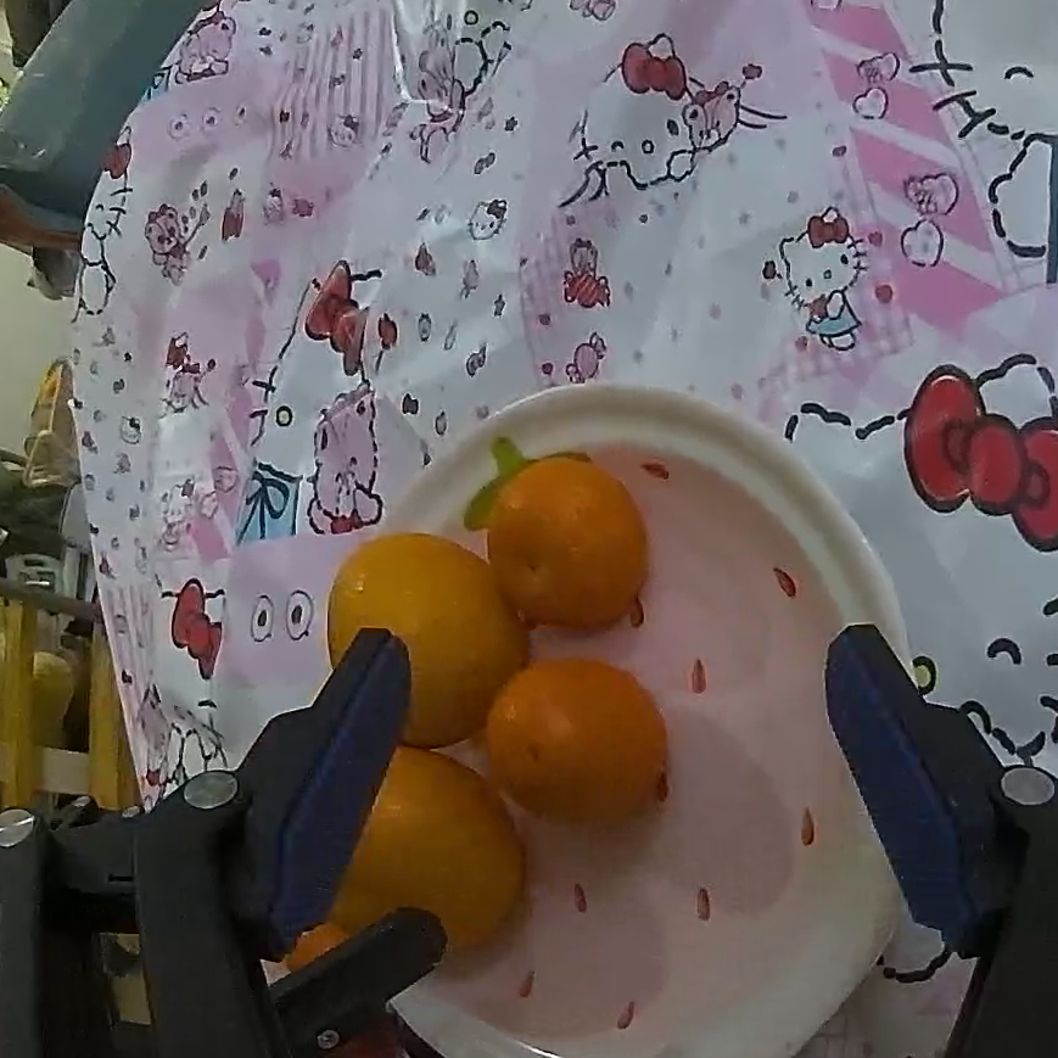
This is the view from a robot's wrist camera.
In reality, the tangerine located at (x=567, y=530) is 4.2 centimeters wide.
From the viewpoint of this photo, the tangerine located at (x=567, y=530) is 18.6 centimeters away.
The distance from the camera to the plate located at (x=669, y=958) is 15.9 centimeters.
